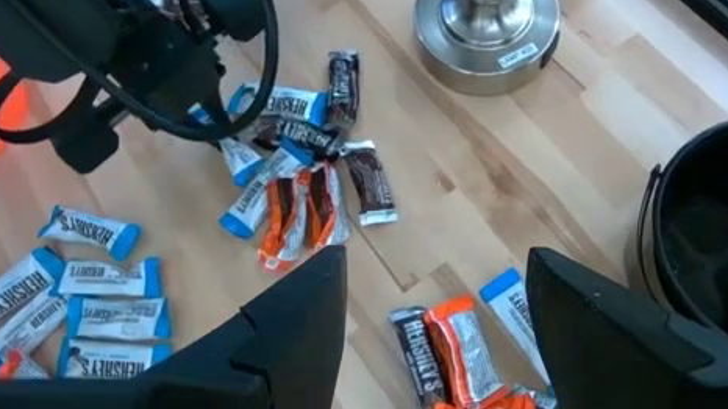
Input: I'd like to know the distance between the point at (16, 166) and the point at (517, 69). Give it in inches. Tell me briefly.
Output: The straight-line distance between the point at (16, 166) and the point at (517, 69) is 18.6in.
Input: Depth estimate for the point at (706, 245), please. Give it in inches. Tell me briefly.
Output: From where the picture was taken, the point at (706, 245) is about 14.7in away.
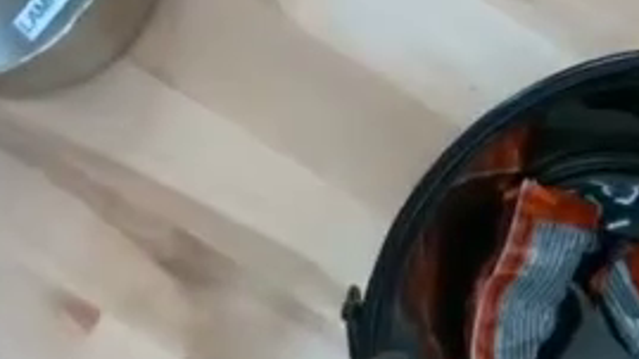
Input: I'd like to know the distance between the point at (400, 74) and the point at (117, 319). Give it in inches. Tell me briefly.
Output: The straight-line distance between the point at (400, 74) and the point at (117, 319) is 5.7in.
Input: Depth estimate for the point at (473, 219), please. Give it in inches. Tell me briefly.
Output: From where the picture was taken, the point at (473, 219) is about 10.6in away.
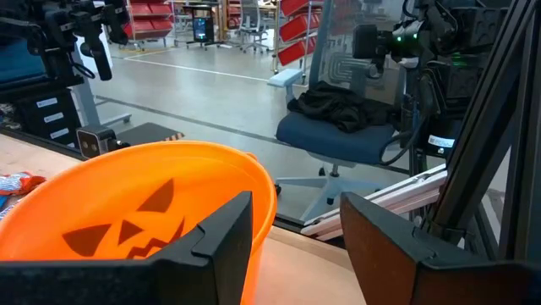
Input: I'd like to know the distance between the point at (99, 211) and the point at (199, 176). Give it in inches. Tell me briefly.
Output: The straight-line distance between the point at (99, 211) and the point at (199, 176) is 3.1in.
Input: Depth estimate for the point at (99, 211), please. Give it in inches. Tell me briefly.
Output: From where the picture was taken, the point at (99, 211) is about 8.0in away.
